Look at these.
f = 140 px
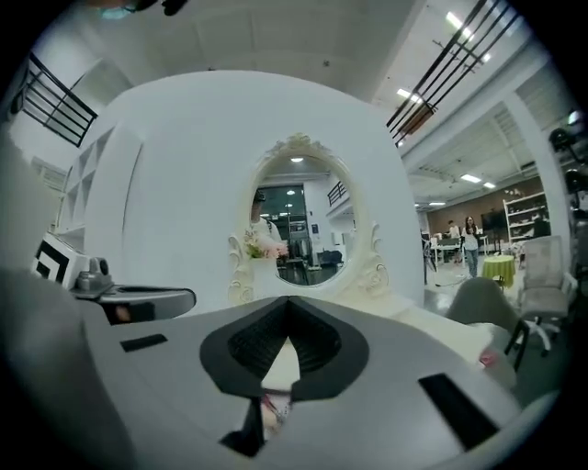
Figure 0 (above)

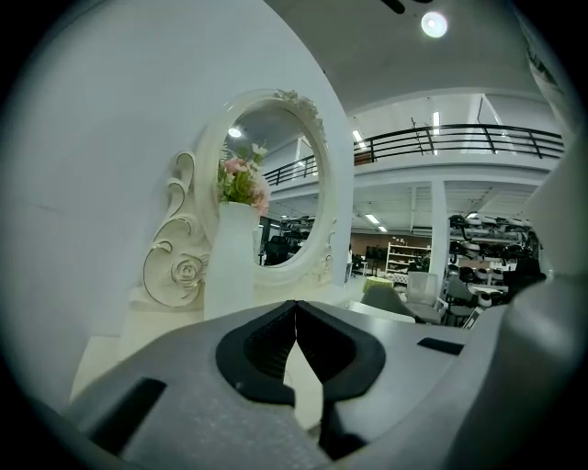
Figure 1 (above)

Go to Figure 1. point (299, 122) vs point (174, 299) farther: point (299, 122)
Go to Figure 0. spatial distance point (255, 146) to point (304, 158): 22.8 centimeters
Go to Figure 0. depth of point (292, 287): 49.1 centimeters
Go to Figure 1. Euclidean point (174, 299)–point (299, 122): 68.3 centimeters
